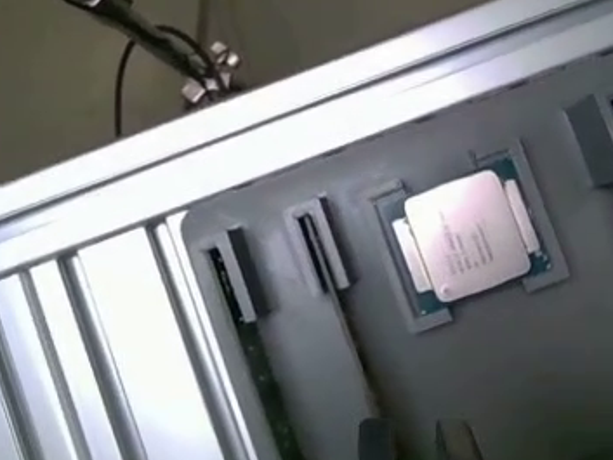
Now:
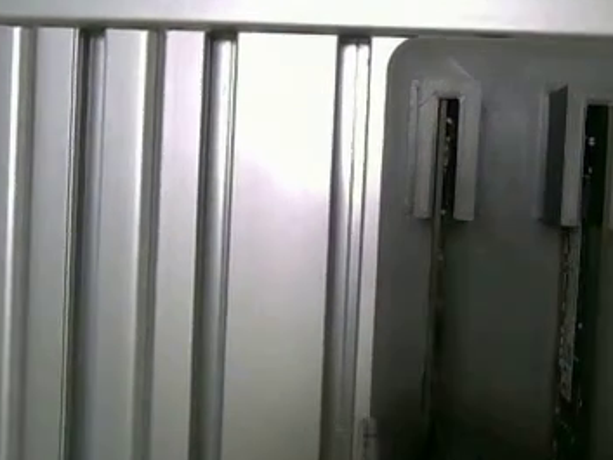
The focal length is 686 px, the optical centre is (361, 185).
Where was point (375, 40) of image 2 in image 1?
[169, 219]
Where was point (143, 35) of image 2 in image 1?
[15, 278]
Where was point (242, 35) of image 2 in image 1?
[80, 252]
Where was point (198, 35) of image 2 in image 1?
[52, 263]
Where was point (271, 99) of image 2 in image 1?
[115, 286]
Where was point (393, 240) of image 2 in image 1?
[228, 347]
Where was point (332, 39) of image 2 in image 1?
[141, 229]
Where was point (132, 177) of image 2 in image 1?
[42, 377]
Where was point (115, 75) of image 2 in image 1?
[5, 313]
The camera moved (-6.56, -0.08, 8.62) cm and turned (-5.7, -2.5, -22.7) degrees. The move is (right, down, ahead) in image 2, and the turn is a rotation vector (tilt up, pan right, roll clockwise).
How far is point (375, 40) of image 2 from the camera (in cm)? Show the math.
In image 1: (169, 219)
Lens distortion: small
Corrected for the turn = (169, 219) rotated by (5.7, 2.5, 22.7) degrees = (214, 82)
Disparity in x = 214 − 375 = -161 px
Pixels from centre = 214 − 361 = -147 px
Depth = (focal length × move right − pixels from centre × move ahead) / disparity = (686 × (-6.56) − (-147) × 8.62) / (-161) = (-4500.16 − (-1267.14)) / (-161) = -3233.02 / (-161) = 20.1 cm
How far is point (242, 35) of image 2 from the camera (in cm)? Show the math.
In image 1: (80, 252)
Lens distortion: small
Corrected for the turn = (80, 252) rotated by (5.7, 2.5, 22.7) degrees = (122, 79)
Disparity in x = 122 − 242 = -120 px
Pixels from centre = 122 − 361 = -239 px
Depth = (focal length × move right − pixels from centre × move ahead) / disparity = (686 × (-6.56) − (-239) × 8.62) / (-120) = (-4500.16 − (-2060.18)) / (-120) = -2439.98 / (-120) = 20.3 cm
